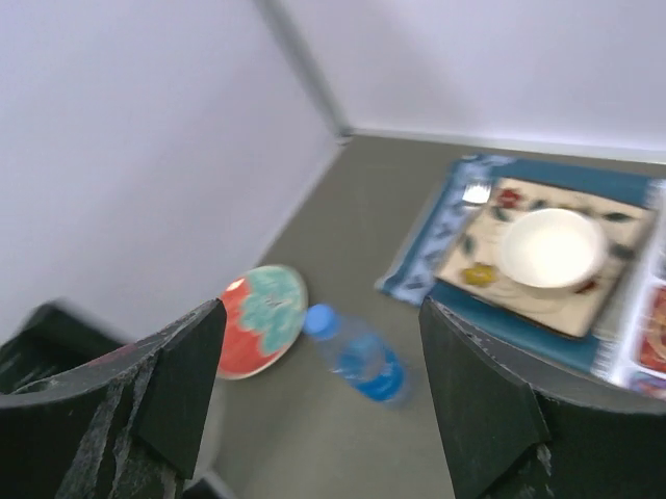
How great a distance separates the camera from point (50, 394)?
6.7cm

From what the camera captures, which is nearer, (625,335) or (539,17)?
(625,335)

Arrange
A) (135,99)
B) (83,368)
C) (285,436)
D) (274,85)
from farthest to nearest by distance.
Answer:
1. (274,85)
2. (135,99)
3. (285,436)
4. (83,368)

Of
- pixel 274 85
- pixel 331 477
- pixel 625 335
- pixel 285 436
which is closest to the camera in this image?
pixel 625 335

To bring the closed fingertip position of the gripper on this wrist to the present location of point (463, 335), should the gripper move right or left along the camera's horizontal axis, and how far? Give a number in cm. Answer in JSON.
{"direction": "right", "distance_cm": 3.8}

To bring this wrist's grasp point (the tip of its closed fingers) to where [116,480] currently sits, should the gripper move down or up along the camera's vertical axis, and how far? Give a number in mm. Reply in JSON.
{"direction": "down", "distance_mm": 21}

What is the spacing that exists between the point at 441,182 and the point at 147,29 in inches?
21.89

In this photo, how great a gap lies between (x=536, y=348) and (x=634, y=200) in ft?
0.835

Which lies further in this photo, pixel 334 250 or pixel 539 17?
pixel 334 250

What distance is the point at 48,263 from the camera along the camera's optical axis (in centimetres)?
63.9

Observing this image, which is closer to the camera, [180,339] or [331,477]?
[180,339]

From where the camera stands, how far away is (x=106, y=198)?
675 mm

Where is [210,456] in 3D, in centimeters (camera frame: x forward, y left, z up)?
(63.4, 19.1, -32.0)

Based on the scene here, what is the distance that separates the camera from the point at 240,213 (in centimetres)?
86.8

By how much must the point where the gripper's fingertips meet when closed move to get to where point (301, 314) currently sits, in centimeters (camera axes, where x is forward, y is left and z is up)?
(53.7, 4.9, -8.3)

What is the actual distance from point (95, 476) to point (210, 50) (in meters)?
0.800

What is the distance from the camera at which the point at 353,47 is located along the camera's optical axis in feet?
2.547

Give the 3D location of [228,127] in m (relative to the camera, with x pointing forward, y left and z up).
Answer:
(0.796, 0.204, 0.246)

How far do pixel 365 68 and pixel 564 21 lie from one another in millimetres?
371

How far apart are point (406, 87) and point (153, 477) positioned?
810mm

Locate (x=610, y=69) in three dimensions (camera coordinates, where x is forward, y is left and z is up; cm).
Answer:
(54.4, -37.4, 24.8)

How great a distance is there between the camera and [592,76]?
1.852 ft

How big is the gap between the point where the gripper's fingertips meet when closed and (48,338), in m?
0.215

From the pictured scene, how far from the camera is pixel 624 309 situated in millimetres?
483

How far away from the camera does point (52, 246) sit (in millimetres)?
638

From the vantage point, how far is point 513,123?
2.320ft

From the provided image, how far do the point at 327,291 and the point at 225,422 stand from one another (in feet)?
0.893
